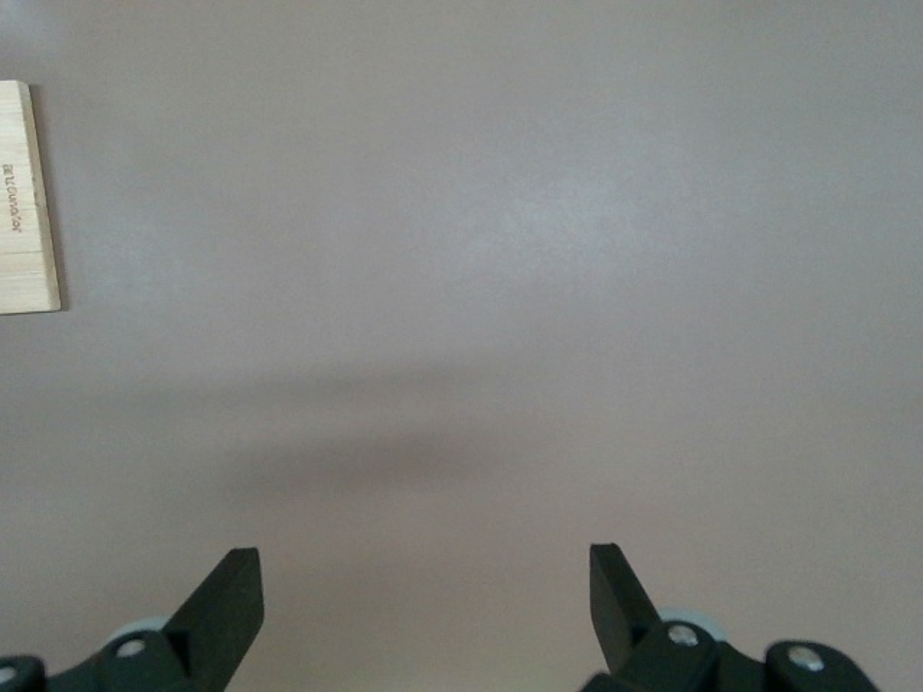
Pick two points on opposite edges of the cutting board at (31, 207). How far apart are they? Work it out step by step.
True span ≈ 23.1 cm
Edges: (31, 92), (31, 312)
Apparent span = 312 - 92 = 220 px
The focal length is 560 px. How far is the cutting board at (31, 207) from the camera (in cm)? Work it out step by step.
Depth = focal length * true span / apparent span = 560 * 23.1 / 220 = 58.8 cm
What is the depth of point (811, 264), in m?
0.58
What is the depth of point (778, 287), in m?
0.59
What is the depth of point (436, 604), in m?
0.64
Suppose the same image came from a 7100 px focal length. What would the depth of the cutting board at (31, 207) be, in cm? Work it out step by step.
Depth = focal length * true span / apparent span = 7100 * 23.1 / 220 = 745.5 cm
